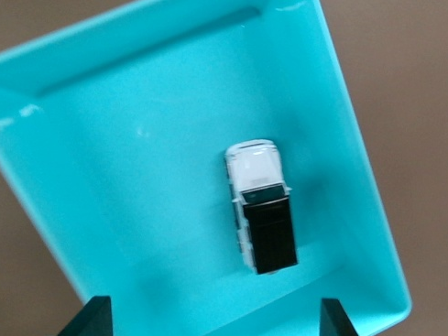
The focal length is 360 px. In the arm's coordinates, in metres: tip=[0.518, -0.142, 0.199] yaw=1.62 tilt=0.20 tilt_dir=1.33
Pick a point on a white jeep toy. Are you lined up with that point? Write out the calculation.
White jeep toy: at (261, 216)
Spot straight below the gripper: (192, 202)
Offset right in the picture ≈ 0.061 m
Offset up in the picture ≈ -0.006 m
Picture right, in the arm's axes = (cos(yaw), sin(yaw)) = (cos(1.62), sin(1.62)) = (-0.049, 0.999)
Picture up, in the arm's axes = (-sin(yaw), cos(yaw)) = (-0.999, -0.049)
Move = offset right × picture right + offset up × picture up = 0.061 × (-0.049, 0.999) + (-0.006) × (-0.999, -0.049) = (0.003, 0.061) m
Target = tip + move = (0.518, -0.142) + (0.003, 0.061) = (0.521, -0.081) m
Length of the move = √(0.003² + 0.061²) = 0.061 m
Lined up (within 0.02 m)? 0.061 ≥ 0.02, so no
